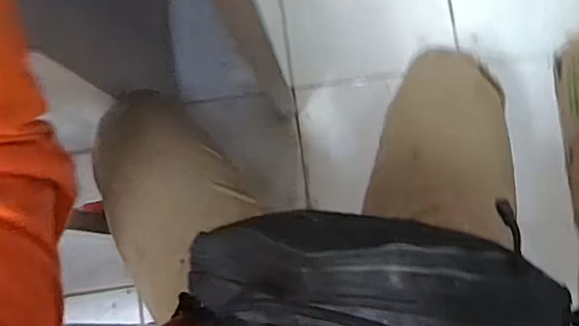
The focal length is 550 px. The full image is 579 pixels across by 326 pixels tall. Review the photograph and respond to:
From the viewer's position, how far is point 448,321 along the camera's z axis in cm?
32.0

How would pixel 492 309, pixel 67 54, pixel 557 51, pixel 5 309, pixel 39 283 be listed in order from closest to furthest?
pixel 5 309, pixel 39 283, pixel 492 309, pixel 67 54, pixel 557 51

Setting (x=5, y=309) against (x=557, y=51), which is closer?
(x=5, y=309)

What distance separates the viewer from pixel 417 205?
0.654 metres

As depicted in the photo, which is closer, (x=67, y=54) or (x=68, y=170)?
(x=68, y=170)

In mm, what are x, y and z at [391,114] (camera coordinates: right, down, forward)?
(136, -65, 721)

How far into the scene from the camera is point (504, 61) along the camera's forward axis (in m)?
0.926

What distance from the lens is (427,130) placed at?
672mm

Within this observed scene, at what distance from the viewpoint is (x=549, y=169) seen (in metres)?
0.893

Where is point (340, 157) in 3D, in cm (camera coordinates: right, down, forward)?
(8.9, -0.9, 94.4)

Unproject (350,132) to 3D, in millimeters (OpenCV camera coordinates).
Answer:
(108, -54, 952)

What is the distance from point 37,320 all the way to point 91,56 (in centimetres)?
41.1

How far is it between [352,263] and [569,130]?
68.4 cm

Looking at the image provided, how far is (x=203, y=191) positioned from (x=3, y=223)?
356mm

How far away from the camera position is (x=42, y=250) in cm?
29.7

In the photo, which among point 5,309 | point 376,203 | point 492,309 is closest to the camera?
point 5,309

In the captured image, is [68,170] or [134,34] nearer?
[68,170]

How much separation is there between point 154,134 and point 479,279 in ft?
1.436

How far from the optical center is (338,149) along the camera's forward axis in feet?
3.105

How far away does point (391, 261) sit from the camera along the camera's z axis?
33.9 cm

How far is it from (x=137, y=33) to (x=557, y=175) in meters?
0.693

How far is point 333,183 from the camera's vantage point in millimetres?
934

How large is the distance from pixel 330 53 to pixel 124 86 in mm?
411
